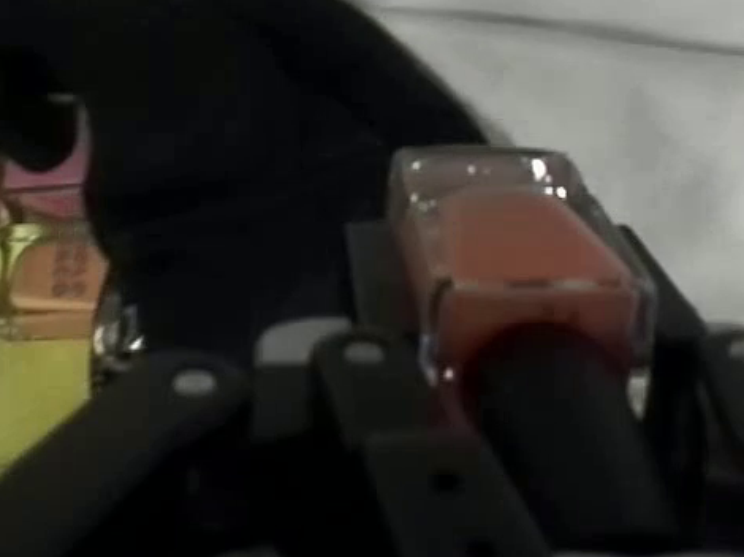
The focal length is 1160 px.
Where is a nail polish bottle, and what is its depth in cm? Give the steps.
Pixel: (510, 246)
Edge pixels: (407, 264), (626, 252)
Span in pixels = sqrt((626 - 407)^2 + (264 - 252)^2) = 219 px
True span ≈ 2.8 cm
Depth = focal length * true span / span in pixels = 1160 * 2.8 / 219 = 14.8 cm
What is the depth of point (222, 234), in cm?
22.1
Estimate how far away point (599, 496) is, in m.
0.110
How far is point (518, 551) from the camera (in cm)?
8.8
